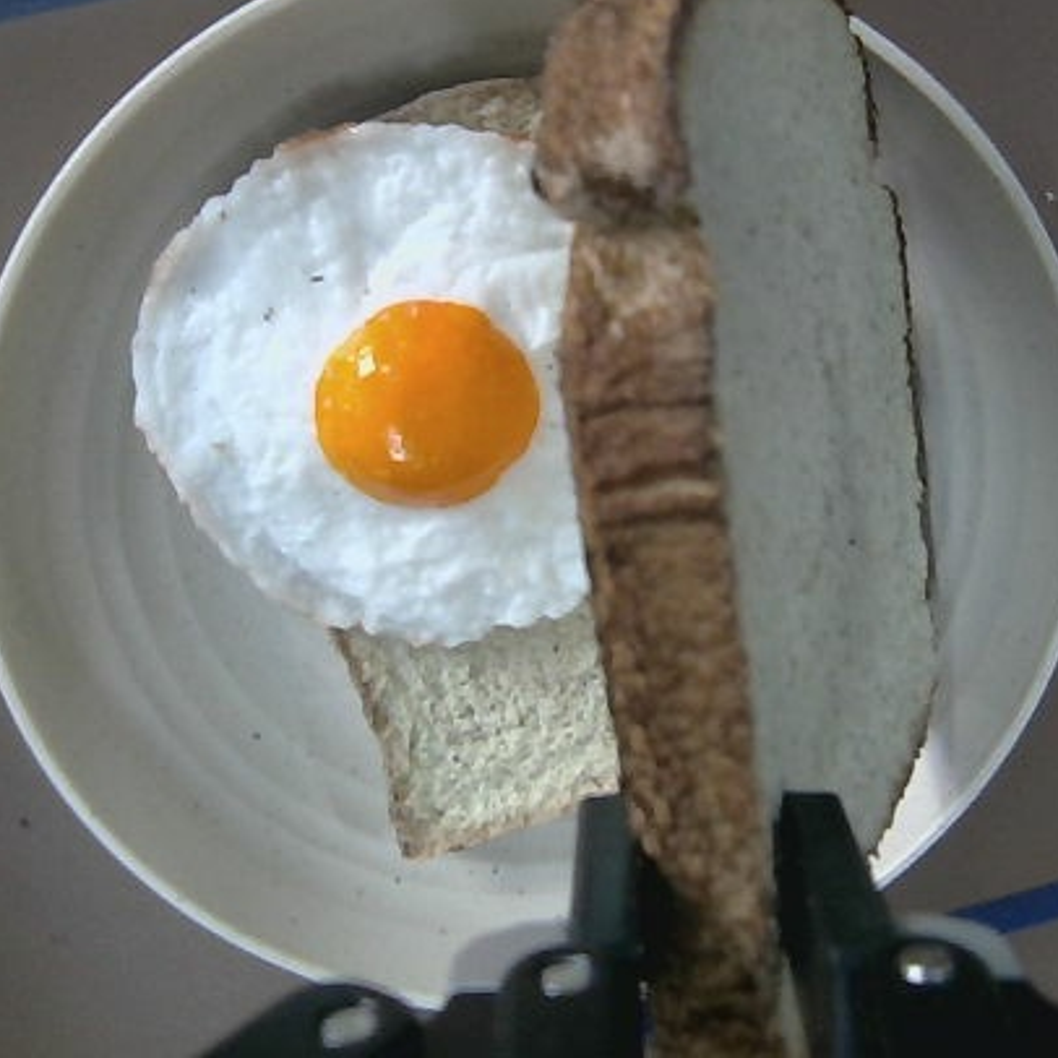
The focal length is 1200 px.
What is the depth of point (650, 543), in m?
0.13
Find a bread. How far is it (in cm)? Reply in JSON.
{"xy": [796, 379], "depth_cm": 15.8}
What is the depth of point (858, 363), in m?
0.19
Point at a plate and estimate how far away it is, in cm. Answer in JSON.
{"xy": [95, 770], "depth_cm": 21.4}
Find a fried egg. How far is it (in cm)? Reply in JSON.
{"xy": [407, 405], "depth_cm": 19.4}
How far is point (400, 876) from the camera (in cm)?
24.2
